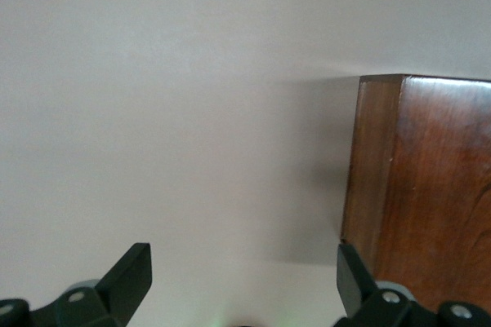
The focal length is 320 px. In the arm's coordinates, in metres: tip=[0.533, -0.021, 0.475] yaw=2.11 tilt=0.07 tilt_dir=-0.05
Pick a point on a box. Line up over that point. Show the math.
Box: pixel (441, 187)
Going straight down, the gripper lands at: (268, 136)
Error right in the picture: about 0.238 m
Error up in the picture: about -0.046 m
Picture right, in the arm's axes = (cos(yaw), sin(yaw)) = (cos(2.11), sin(2.11)) = (-0.513, 0.858)
Picture up, in the arm's axes = (-sin(yaw), cos(yaw)) = (-0.858, -0.513)
Move = error right * picture right + error up * picture up = 0.238 * (-0.513, 0.858) + (-0.046) * (-0.858, -0.513) = (-0.083, 0.228) m
New position = tip + move = (0.533, -0.021) + (-0.083, 0.228) = (0.450, 0.207) m
Distance to move = sqrt((-0.083)^2 + 0.228^2) = 0.243 m
Lined up before moving (within 0.02 m)? 0.243 >= 0.02, so no
